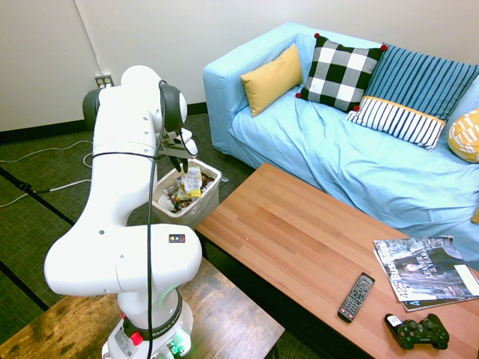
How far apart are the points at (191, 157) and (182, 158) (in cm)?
6.2
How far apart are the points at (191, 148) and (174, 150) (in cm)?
8.9
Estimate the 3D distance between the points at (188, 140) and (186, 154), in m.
0.061
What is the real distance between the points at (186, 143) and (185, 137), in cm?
2.7
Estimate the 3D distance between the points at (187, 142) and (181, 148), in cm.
4.8
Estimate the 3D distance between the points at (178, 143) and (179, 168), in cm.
18.2
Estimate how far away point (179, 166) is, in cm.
126.7
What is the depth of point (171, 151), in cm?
119.8
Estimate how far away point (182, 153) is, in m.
1.174
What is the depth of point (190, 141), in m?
1.142
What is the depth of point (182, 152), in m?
1.170
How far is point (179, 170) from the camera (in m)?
1.273
